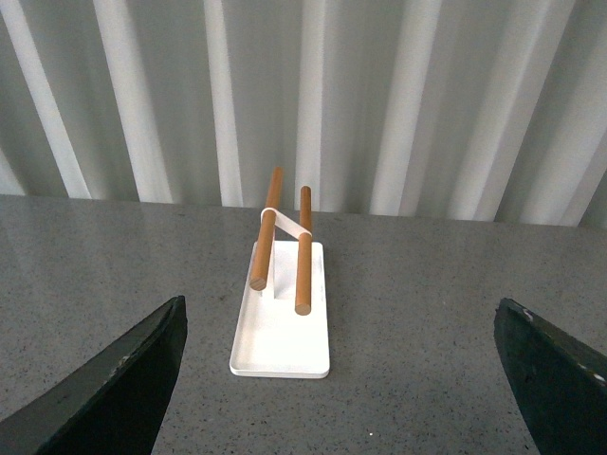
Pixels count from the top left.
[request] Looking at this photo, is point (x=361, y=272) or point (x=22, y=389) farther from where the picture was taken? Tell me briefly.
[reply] Of the pair point (x=361, y=272) and point (x=22, y=389), the one farther out is point (x=361, y=272).
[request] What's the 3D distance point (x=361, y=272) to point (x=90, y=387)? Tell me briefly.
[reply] The direct distance between point (x=361, y=272) and point (x=90, y=387) works out to 512 millimeters.
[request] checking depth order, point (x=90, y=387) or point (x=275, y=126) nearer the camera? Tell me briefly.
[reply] Of point (x=90, y=387) and point (x=275, y=126), nearest the camera position is point (x=90, y=387).
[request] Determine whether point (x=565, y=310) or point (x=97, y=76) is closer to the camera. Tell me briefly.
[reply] Between point (x=565, y=310) and point (x=97, y=76), the one more in the foreground is point (x=565, y=310).
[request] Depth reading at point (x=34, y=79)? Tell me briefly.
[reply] Point (x=34, y=79) lies at roughly 594 millimeters from the camera.
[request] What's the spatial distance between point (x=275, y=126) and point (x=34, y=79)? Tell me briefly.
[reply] distance from point (x=275, y=126) to point (x=34, y=79) is roughly 387 millimeters
